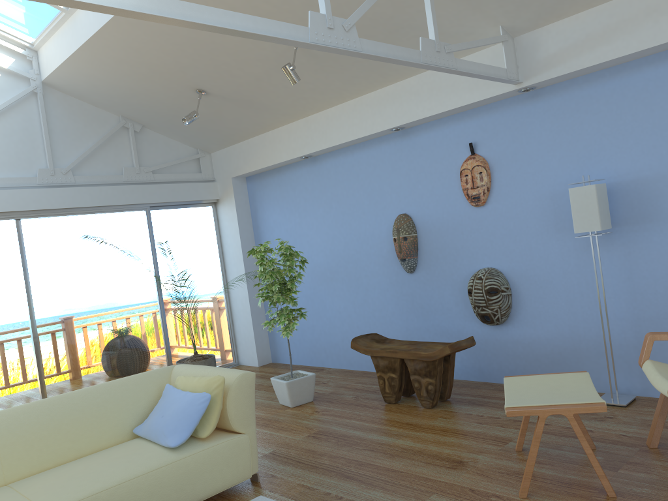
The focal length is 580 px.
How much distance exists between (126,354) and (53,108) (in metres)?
2.58

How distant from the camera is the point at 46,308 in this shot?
18.1ft

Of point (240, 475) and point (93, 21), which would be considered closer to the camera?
point (240, 475)

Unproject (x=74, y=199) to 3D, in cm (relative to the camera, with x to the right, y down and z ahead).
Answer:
(-256, -50, 570)

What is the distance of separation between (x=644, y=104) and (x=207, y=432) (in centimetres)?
332

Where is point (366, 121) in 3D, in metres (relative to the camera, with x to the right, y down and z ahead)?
(0.28, -1.14, 5.09)

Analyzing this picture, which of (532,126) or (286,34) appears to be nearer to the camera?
(286,34)

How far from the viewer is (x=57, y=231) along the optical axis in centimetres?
563

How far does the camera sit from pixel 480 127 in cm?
453

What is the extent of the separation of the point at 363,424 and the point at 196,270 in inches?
130

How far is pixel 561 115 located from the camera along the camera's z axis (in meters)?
4.06

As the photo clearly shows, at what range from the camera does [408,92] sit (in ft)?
15.5

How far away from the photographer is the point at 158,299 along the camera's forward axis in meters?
6.29

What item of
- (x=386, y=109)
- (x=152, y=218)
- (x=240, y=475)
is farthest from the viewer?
(x=152, y=218)

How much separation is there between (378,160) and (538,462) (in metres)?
3.04

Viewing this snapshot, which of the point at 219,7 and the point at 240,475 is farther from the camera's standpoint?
the point at 219,7

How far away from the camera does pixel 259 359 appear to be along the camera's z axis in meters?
6.70

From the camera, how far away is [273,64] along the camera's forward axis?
4786 millimetres

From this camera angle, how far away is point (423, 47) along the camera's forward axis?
3282 millimetres

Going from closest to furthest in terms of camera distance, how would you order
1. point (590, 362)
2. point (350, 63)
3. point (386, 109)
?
point (590, 362) < point (350, 63) < point (386, 109)

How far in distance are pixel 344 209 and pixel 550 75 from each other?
7.83 feet

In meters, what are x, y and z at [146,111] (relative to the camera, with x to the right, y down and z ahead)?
(-1.94, -1.44, 5.97)

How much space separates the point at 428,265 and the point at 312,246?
148 cm
